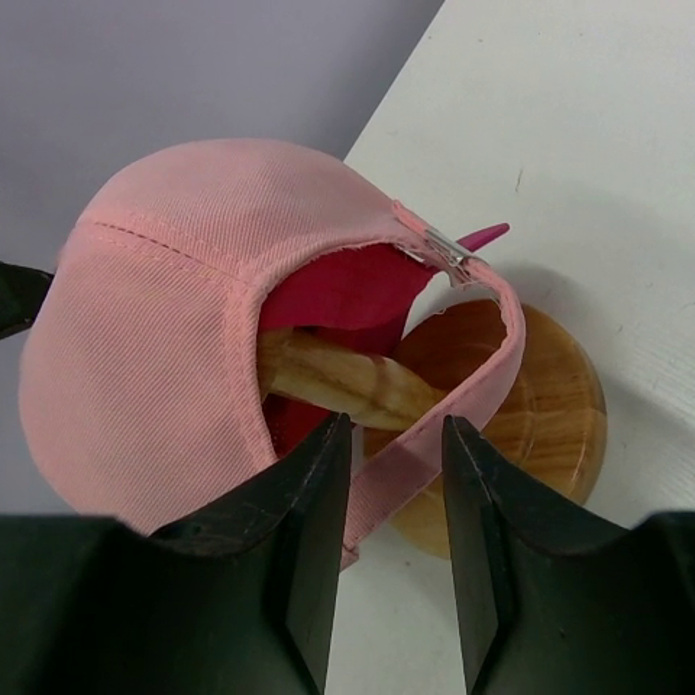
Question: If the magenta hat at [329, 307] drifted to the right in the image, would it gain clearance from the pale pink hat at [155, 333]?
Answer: yes

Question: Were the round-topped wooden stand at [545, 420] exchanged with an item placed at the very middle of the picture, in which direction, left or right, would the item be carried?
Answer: right

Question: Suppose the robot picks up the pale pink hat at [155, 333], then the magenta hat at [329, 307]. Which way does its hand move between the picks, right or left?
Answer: right

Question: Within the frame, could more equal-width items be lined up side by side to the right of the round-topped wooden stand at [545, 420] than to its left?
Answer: no

